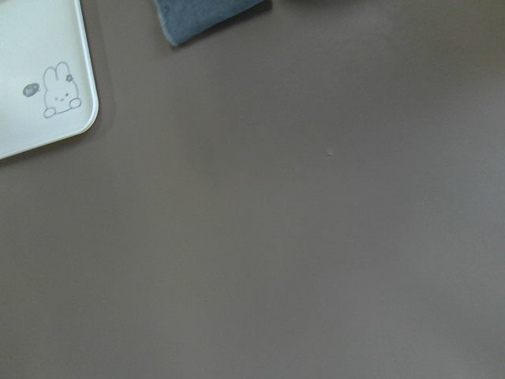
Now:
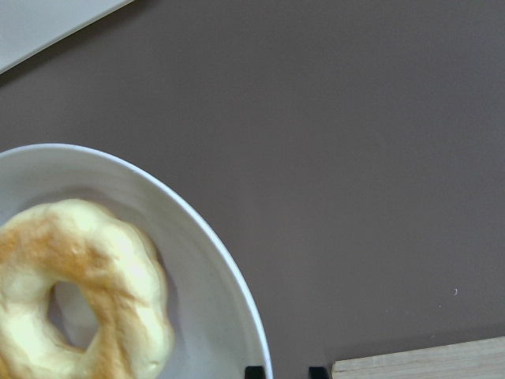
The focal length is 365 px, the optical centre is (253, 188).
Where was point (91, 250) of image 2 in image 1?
out of view
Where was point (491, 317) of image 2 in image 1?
out of view
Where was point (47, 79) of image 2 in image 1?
out of view
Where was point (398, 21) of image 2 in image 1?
[231, 196]
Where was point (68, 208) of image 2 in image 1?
out of view
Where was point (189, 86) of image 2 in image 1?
[88, 215]
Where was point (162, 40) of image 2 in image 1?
[72, 177]
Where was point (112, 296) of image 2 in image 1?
out of view
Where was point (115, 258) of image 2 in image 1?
out of view
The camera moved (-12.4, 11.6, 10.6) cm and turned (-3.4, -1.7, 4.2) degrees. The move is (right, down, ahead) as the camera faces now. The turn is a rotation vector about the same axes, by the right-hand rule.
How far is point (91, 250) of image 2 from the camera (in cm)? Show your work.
Same point in image 1: out of view, so can't triangulate
Depth ≈ 19.7 cm
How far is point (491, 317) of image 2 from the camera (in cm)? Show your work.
Same point in image 1: out of view, so can't triangulate
Depth ≈ 27.5 cm
